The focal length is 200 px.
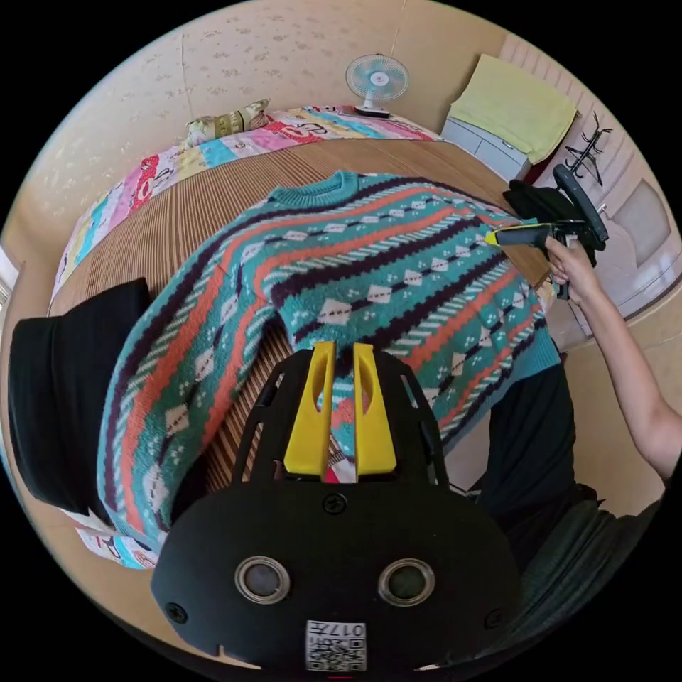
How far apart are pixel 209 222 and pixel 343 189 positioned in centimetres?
37.1

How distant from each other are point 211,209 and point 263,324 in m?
0.483

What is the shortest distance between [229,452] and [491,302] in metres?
0.539

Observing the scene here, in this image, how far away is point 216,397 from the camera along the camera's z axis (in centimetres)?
25.8

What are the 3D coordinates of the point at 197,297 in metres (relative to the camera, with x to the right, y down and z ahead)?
(-0.263, -0.092, 0.296)

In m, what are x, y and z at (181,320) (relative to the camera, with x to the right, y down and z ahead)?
(-0.277, -0.047, 0.274)

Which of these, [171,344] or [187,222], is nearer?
[171,344]

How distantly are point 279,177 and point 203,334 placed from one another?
569 mm

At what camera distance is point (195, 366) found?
0.269m

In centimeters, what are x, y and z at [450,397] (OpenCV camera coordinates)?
(16.1, 7.4, 27.8)

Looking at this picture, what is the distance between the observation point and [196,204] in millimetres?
432

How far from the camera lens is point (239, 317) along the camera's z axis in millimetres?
282

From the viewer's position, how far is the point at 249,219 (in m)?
0.378

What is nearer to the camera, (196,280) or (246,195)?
(196,280)

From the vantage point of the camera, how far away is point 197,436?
0.218m

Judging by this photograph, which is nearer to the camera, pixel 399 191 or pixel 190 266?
pixel 190 266

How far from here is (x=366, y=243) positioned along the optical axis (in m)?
0.372

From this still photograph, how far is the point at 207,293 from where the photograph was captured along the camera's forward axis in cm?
30.4

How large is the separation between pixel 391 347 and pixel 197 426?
0.307 metres

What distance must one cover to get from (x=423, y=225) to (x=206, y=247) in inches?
19.43

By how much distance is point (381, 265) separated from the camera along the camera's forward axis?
0.355 metres
